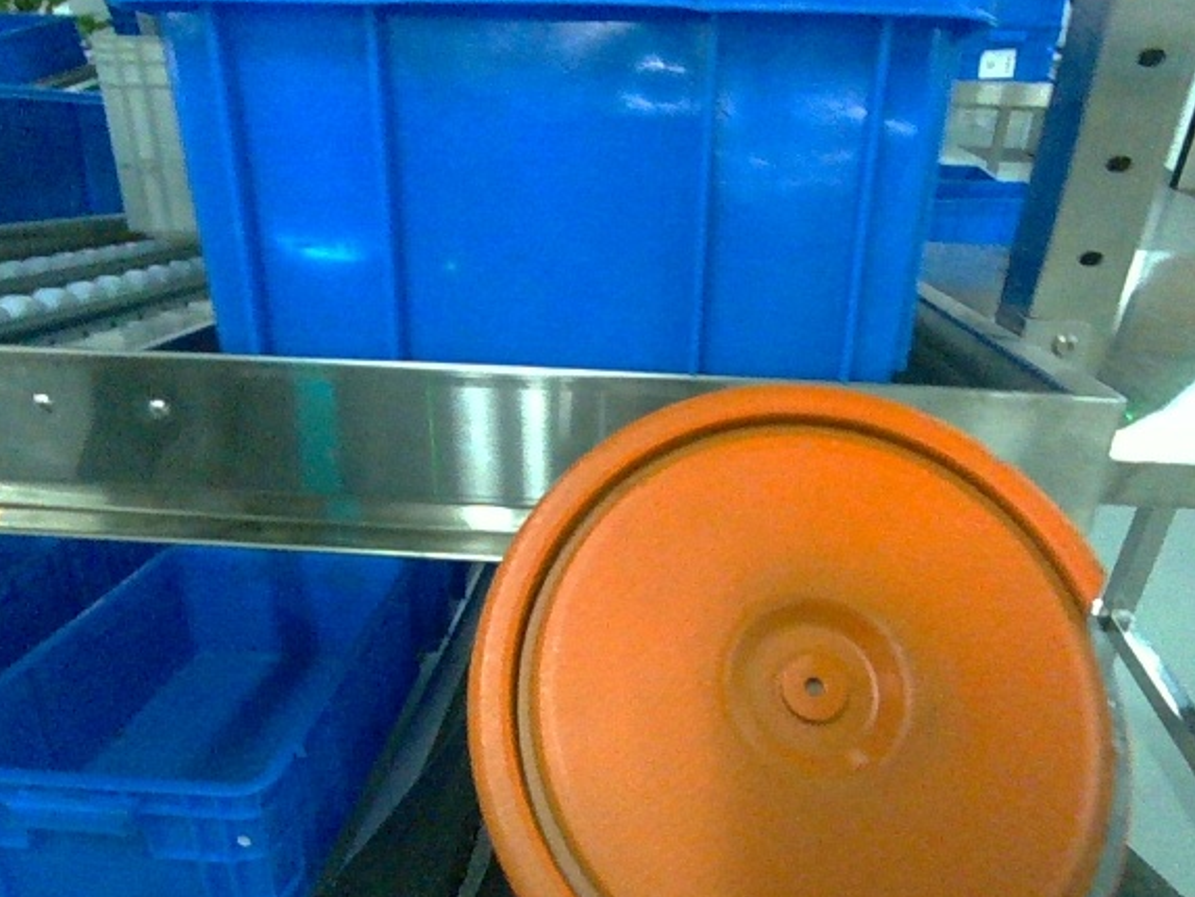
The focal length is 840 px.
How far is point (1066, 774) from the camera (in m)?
0.065
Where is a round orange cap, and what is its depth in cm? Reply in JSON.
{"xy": [799, 689], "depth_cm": 6.6}
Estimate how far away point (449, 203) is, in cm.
35.3
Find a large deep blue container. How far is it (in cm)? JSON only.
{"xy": [549, 178], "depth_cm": 34.6}
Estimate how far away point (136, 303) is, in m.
0.762
